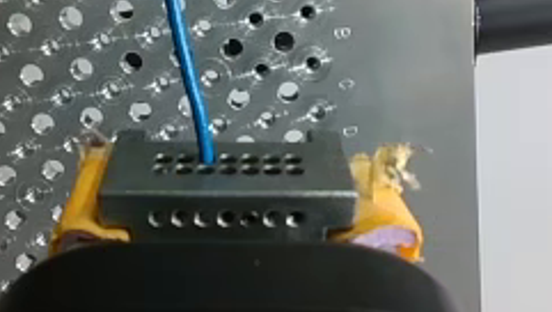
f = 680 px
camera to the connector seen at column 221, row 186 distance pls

4.6in

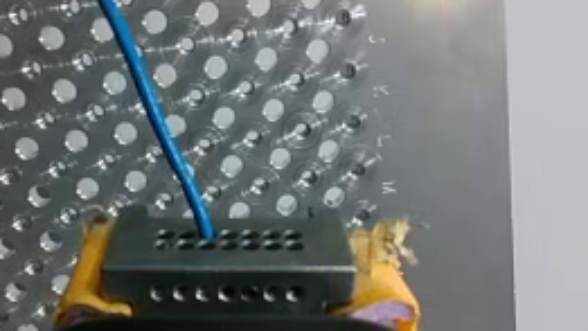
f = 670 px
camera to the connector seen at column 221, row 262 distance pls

4.5in

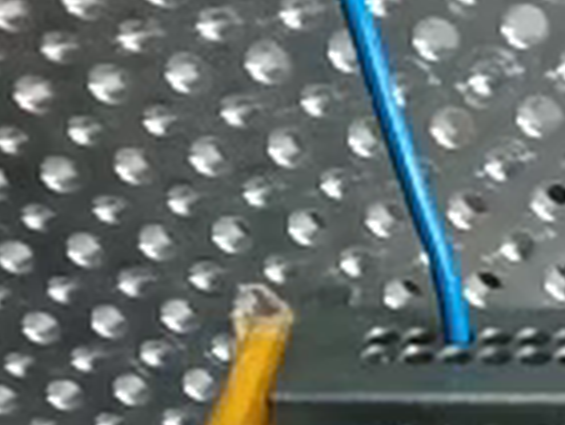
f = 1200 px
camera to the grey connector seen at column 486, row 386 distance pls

4.4in

